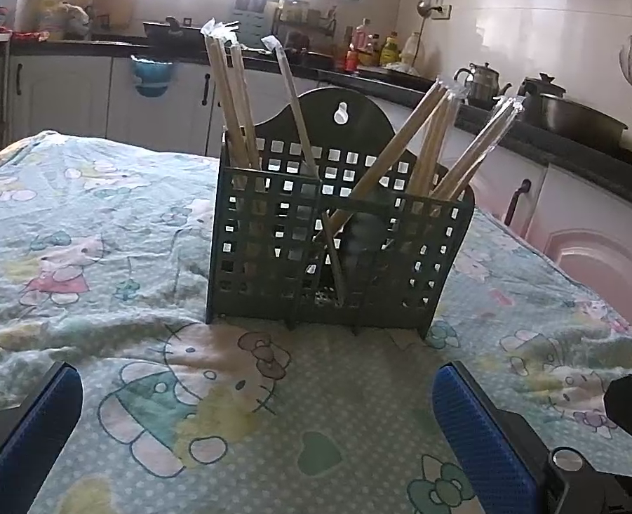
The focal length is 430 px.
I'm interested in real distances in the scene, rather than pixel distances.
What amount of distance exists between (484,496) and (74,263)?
0.33m

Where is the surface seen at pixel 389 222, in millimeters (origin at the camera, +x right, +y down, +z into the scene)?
(50, -23, 290)

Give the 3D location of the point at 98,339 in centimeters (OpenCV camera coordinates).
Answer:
(-13.1, 5.1, 23.6)

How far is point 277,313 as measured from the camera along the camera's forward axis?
12.03 inches

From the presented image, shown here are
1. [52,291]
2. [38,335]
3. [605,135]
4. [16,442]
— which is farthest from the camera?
[605,135]

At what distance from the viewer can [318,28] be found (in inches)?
78.71

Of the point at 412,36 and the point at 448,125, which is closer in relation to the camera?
the point at 448,125

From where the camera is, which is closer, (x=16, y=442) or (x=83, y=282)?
(x=16, y=442)

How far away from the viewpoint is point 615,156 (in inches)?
35.14

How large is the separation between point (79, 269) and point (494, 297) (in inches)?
15.39

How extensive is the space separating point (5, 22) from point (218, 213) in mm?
1854

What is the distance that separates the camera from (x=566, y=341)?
0.35 meters

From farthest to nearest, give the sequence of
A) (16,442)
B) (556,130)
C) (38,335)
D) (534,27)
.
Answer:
1. (534,27)
2. (556,130)
3. (38,335)
4. (16,442)

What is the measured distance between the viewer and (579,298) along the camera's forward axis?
46.9 cm

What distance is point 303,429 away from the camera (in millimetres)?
218

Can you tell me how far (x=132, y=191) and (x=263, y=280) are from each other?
0.27 meters

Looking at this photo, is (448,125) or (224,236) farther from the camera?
(448,125)

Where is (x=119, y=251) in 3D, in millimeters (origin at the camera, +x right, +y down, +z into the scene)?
(-166, -5, 341)

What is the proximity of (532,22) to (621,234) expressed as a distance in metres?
1.14

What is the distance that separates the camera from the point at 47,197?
0.41m

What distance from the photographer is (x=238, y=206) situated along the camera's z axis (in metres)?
0.27

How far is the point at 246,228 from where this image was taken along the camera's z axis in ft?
0.89

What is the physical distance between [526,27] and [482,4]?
31.7 centimetres
